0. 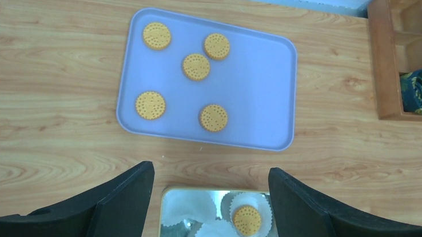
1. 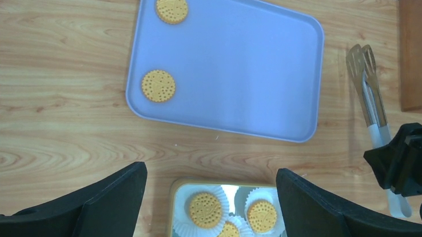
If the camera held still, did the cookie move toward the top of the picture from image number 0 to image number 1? no
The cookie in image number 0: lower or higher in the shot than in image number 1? higher
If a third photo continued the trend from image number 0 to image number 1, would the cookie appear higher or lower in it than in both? lower
